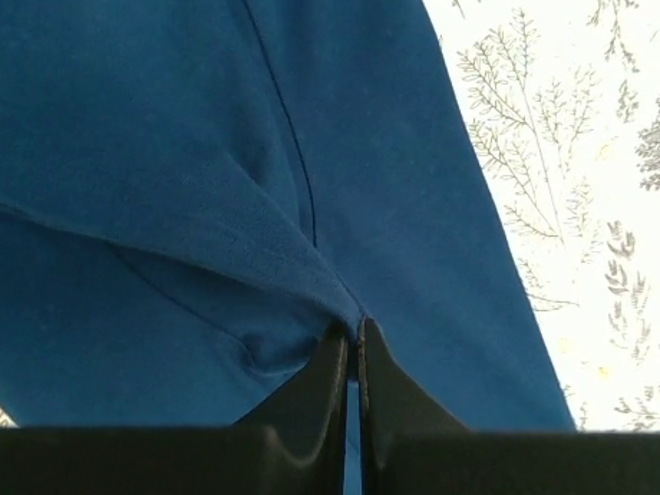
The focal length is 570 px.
(1) Is the point at (x=617, y=145) less than 230 mm away from where the picture was taken?
Solution: no
(2) Range to the point at (x=122, y=114)? Give it in millimeters. Just the number.
Solution: 185
(3) From the camera, how far is the point at (x=254, y=121)? Give it in millimeters. Just the number.
Solution: 205
